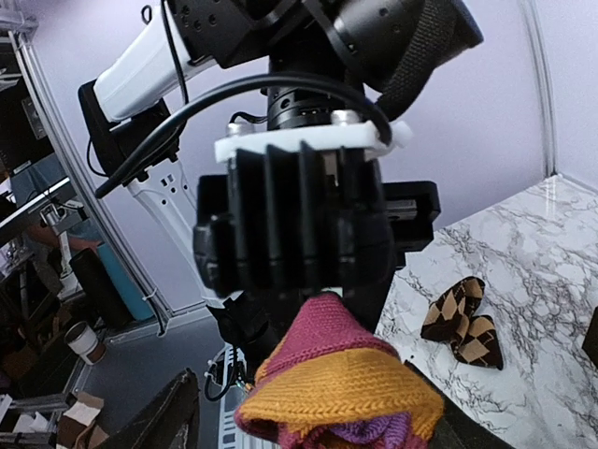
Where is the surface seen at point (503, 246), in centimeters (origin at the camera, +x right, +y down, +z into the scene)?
(38.2, 4.3, 49.5)

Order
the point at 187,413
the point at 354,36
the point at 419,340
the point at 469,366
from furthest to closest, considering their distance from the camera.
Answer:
the point at 419,340 > the point at 469,366 > the point at 354,36 > the point at 187,413

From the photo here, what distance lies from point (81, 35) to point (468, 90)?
78.9cm

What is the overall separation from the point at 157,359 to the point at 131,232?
0.269 metres

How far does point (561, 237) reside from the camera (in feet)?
1.446

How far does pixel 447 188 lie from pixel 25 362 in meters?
2.895

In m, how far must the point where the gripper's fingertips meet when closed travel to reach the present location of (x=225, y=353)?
0.492

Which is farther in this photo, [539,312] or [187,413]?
[539,312]

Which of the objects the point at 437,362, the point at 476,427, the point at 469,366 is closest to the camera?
the point at 476,427

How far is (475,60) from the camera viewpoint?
0.545 meters

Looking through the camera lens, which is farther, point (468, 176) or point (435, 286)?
point (468, 176)

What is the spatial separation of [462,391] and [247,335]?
289 mm

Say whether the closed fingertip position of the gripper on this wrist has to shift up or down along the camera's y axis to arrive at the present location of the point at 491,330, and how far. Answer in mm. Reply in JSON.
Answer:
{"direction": "down", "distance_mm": 90}

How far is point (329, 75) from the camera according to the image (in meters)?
0.155

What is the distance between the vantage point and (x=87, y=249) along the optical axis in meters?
0.698

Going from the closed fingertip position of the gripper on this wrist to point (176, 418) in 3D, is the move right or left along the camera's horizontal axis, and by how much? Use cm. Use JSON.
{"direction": "left", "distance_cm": 3.3}

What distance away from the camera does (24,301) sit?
2.405 meters

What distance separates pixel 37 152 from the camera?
61.4 cm

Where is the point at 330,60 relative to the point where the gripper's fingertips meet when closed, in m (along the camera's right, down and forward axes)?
(0.020, -0.138, 0.062)

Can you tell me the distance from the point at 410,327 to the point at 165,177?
0.393 m

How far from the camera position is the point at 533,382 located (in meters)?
0.275

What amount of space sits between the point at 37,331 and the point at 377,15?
3.354 m

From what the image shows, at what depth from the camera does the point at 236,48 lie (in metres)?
0.151

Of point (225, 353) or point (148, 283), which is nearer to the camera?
point (225, 353)

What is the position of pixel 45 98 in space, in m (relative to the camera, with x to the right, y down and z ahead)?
(-0.490, -0.247, 0.479)

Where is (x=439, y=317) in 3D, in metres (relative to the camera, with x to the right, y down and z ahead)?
(0.206, 0.132, 0.403)

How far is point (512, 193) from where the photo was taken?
2.199ft
